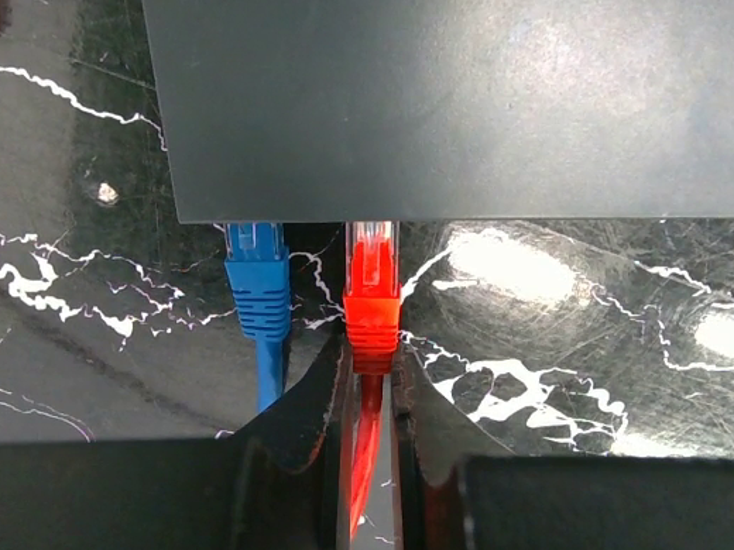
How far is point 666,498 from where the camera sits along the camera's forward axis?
3.2 centimetres

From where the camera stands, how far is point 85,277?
0.14 m

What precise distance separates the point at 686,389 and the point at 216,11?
0.16 metres

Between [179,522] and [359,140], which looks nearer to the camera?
[179,522]

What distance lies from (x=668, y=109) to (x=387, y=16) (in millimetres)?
54

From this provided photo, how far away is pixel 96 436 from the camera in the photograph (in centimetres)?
16.7

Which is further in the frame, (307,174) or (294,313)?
(294,313)

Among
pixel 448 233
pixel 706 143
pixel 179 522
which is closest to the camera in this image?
pixel 179 522

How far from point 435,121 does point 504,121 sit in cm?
1.3

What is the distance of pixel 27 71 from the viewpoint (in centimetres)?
12.2

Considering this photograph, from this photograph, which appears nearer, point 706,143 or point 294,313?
point 706,143

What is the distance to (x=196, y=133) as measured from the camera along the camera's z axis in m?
0.10

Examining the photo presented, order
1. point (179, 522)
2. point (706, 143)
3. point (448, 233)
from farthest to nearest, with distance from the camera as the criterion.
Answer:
point (448, 233)
point (706, 143)
point (179, 522)

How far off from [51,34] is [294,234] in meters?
0.07

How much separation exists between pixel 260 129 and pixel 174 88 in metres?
0.02

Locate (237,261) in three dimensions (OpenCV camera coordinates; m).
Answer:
(-0.029, -0.003, 0.126)

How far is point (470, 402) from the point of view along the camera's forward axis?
0.16 meters

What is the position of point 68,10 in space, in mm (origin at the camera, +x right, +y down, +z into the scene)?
(-63, -56, 117)

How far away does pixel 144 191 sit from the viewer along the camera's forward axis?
0.13m

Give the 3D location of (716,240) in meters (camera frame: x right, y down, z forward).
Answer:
(0.090, -0.009, 0.138)

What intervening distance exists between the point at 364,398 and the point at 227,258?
49 millimetres

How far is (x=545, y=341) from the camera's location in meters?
0.15

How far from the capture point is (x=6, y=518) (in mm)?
32
